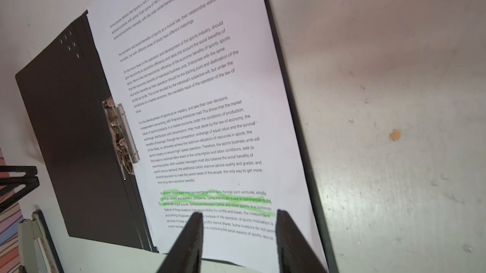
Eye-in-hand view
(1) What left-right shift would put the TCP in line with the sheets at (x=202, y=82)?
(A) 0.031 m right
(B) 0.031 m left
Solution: B
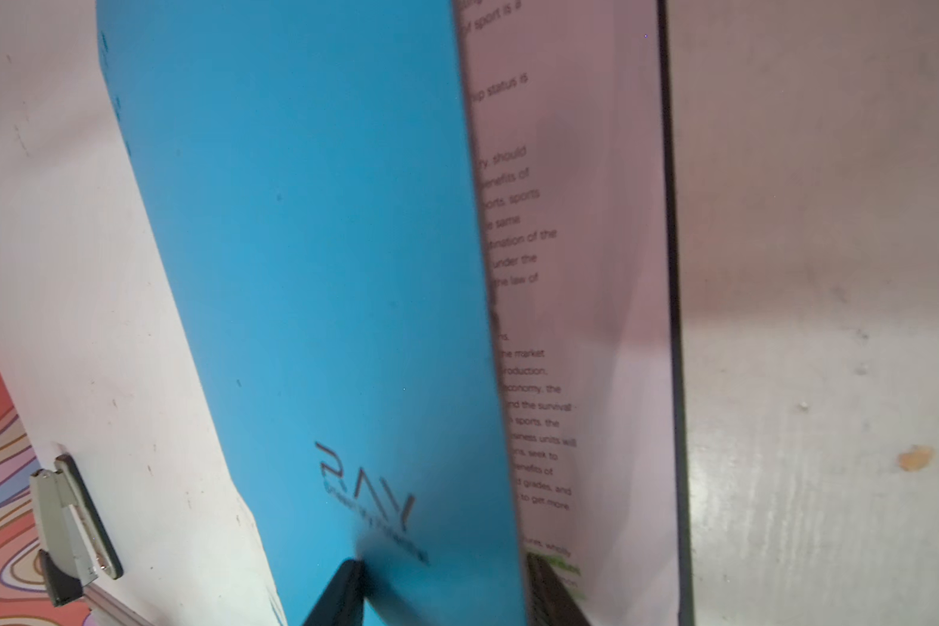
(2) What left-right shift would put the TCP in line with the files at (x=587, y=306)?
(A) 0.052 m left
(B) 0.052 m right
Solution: B
